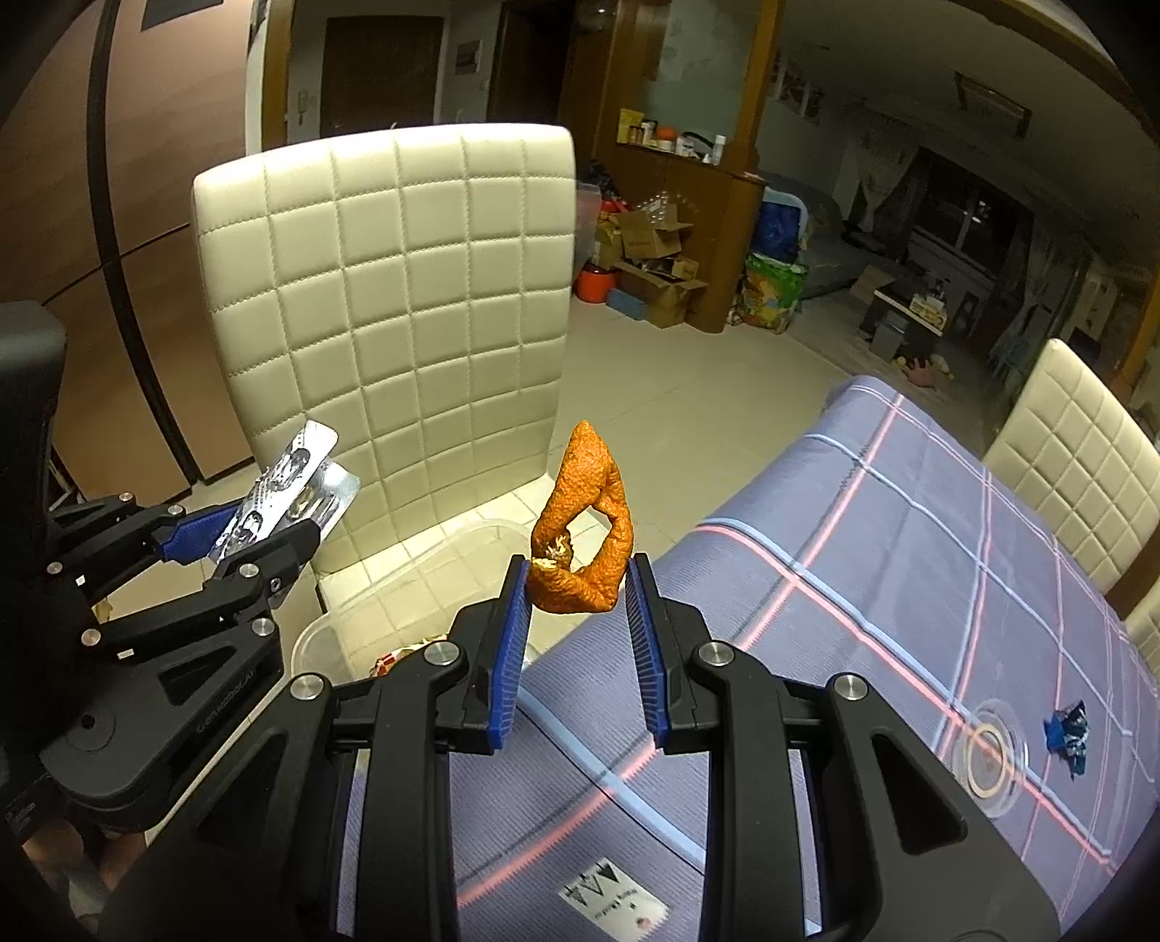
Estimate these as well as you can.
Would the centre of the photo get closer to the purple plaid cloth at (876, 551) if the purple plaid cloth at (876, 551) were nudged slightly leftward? yes
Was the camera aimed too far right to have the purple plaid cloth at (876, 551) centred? no
